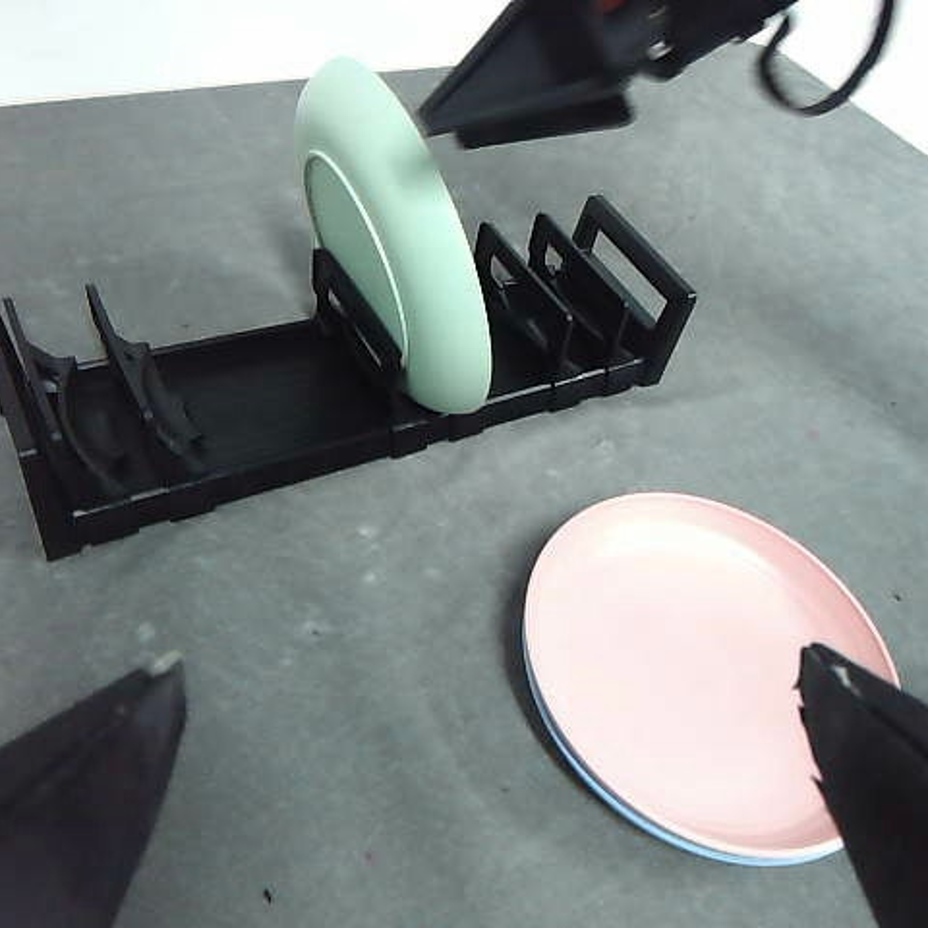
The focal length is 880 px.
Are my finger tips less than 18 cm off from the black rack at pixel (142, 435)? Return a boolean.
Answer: False
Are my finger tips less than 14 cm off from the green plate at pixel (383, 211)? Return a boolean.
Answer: False
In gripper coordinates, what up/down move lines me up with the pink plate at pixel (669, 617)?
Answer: Down: 17.9 cm
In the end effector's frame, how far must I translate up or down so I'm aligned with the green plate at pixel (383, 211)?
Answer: Up: 3.9 cm
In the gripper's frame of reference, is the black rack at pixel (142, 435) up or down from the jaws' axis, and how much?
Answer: Down: 8.3 cm
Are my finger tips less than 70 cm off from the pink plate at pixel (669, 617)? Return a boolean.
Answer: True
